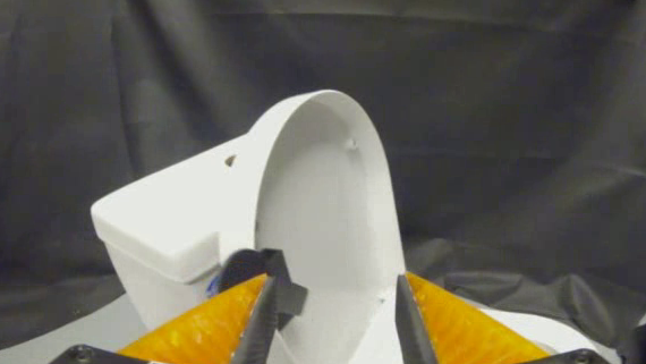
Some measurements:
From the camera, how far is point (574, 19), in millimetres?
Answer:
676 millimetres
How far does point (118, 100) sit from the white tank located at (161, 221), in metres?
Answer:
1.067 metres
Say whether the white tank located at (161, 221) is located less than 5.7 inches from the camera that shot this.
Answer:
no
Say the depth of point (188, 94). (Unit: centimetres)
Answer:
114.1 centimetres
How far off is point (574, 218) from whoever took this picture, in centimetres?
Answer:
93.2 centimetres
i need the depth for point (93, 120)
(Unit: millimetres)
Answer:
1020 millimetres
